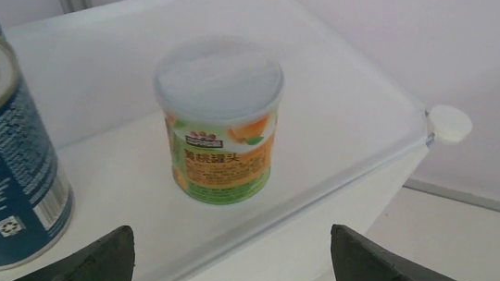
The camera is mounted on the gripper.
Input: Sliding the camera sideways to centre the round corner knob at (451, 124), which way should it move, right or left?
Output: right
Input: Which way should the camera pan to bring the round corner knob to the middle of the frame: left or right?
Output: right
